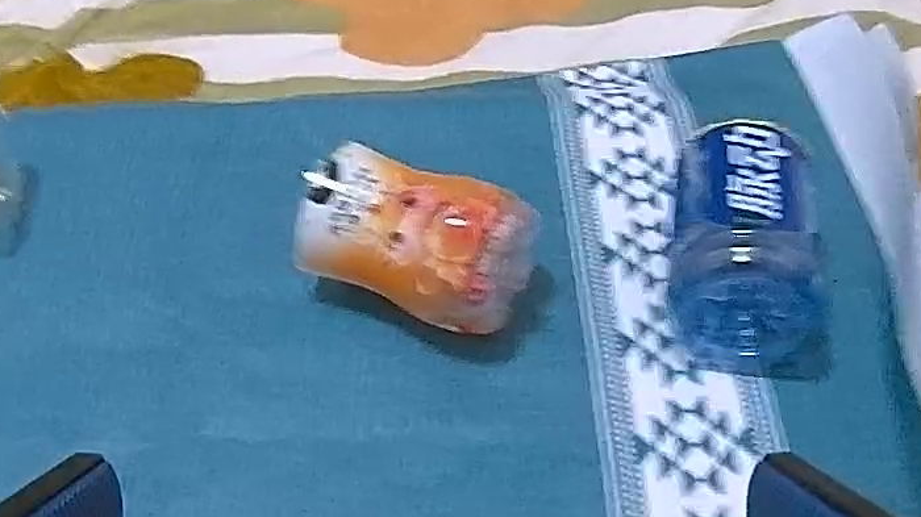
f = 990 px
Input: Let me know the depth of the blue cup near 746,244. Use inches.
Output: ~13.9 in
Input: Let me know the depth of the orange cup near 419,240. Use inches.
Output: ~14.6 in
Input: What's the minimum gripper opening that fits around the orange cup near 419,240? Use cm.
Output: ~5.4 cm
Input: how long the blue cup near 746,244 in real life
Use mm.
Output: ~106 mm
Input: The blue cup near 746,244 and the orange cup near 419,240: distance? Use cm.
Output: ~12.3 cm
